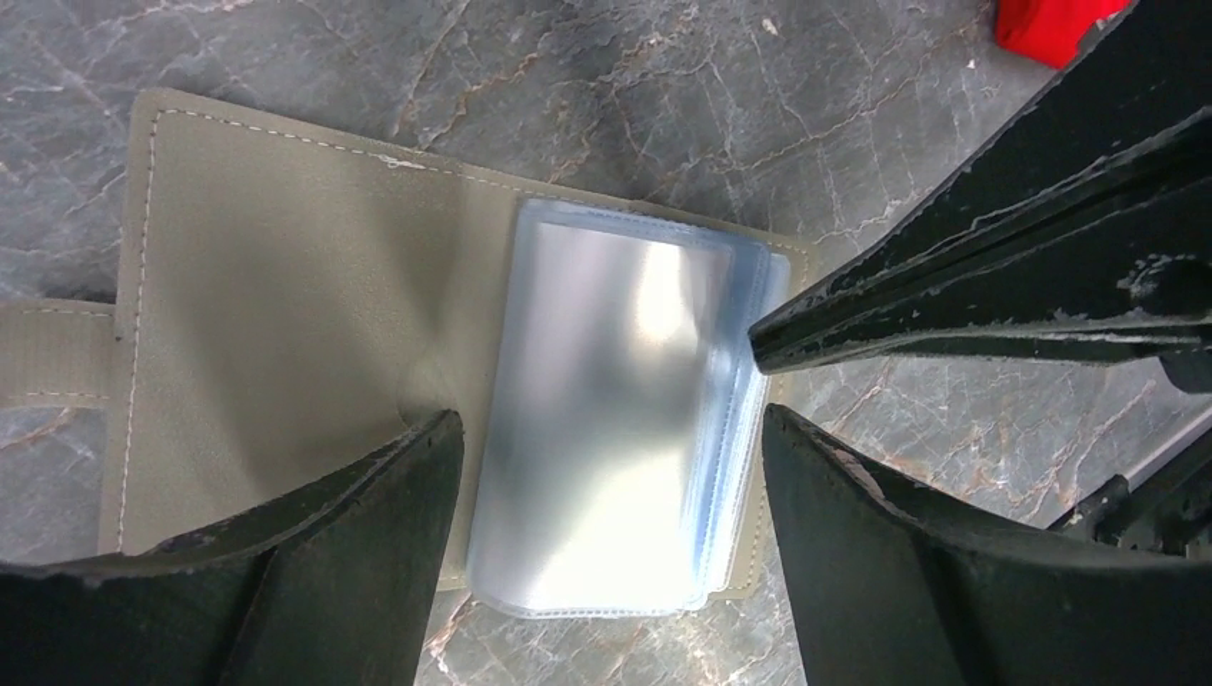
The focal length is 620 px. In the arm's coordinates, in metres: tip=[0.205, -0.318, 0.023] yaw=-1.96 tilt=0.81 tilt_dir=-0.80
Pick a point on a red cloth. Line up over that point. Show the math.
Red cloth: at (1041, 29)
Spot straight below the gripper: (607, 421)
Offset right in the image ≈ 0.152 m
Offset up in the image ≈ 0.110 m
Image right, in the arm's axes = (cos(yaw), sin(yaw)) = (cos(-1.96), sin(-1.96)) = (-0.379, -0.925)
Image up, in the arm's axes = (-sin(yaw), cos(yaw)) = (0.925, -0.379)
Move = offset right × image right + offset up × image up = 0.152 × (-0.379, -0.925) + 0.110 × (0.925, -0.379) = (0.044, -0.182) m
New position = tip + move = (0.205, -0.318) + (0.044, -0.182) = (0.249, -0.500) m
Length of the move = √(0.044² + (-0.182)²) = 0.187 m
Lined up before moving (within 0.02 m)? 0.187 ≥ 0.02, so no
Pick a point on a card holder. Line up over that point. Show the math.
Card holder: at (309, 315)
Spot straight below the gripper: (607, 421)
Offset right in the image ≈ -0.063 m
Offset up in the image ≈ 0.028 m
Image right, in the arm's axes = (cos(yaw), sin(yaw)) = (cos(-1.96), sin(-1.96)) = (-0.379, -0.925)
Image up, in the arm's axes = (-sin(yaw), cos(yaw)) = (0.925, -0.379)
Move = offset right × image right + offset up × image up = -0.063 × (-0.379, -0.925) + 0.028 × (0.925, -0.379) = (0.050, 0.048) m
New position = tip + move = (0.205, -0.318) + (0.050, 0.048) = (0.255, -0.270) m
Length of the move = √(0.050² + 0.048²) = 0.069 m
Lined up before moving (within 0.02 m)? 0.069 ≥ 0.02, so no
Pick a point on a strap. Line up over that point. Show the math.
Strap: at (56, 332)
Spot straight below the gripper: (607, 421)
Offset right in the image ≈ -0.108 m
Offset up in the image ≈ 0.027 m
Image right, in the arm's axes = (cos(yaw), sin(yaw)) = (cos(-1.96), sin(-1.96)) = (-0.379, -0.925)
Image up, in the arm's axes = (-sin(yaw), cos(yaw)) = (0.925, -0.379)
Move = offset right × image right + offset up × image up = -0.108 × (-0.379, -0.925) + 0.027 × (0.925, -0.379) = (0.066, 0.090) m
New position = tip + move = (0.205, -0.318) + (0.066, 0.090) = (0.271, -0.228) m
Length of the move = √(0.066² + 0.090²) = 0.112 m
Lined up before moving (within 0.02 m)? 0.112 ≥ 0.02, so no
